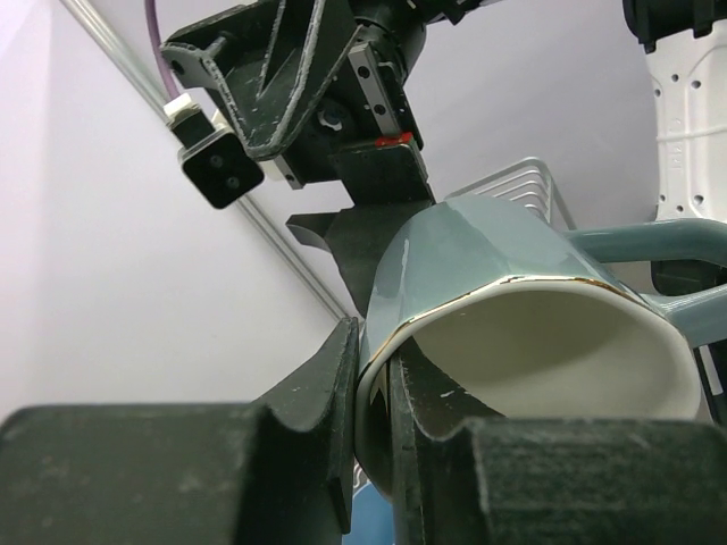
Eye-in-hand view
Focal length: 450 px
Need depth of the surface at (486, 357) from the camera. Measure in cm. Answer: 15.4
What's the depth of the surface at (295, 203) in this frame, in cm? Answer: 98.7
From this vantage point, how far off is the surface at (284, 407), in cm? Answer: 7.8
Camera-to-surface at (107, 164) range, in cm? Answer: 78.7
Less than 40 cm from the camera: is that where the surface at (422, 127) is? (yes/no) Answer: no
